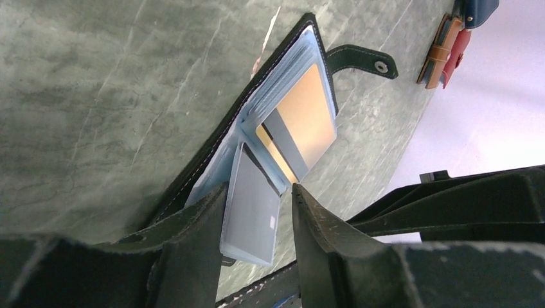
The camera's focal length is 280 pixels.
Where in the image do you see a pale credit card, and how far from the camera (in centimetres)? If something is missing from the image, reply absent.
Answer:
[250, 225], 16.9 centimeters
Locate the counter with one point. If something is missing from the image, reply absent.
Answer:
[96, 95]
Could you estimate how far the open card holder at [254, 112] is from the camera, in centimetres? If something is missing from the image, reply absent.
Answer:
I'd say 15.0 centimeters.
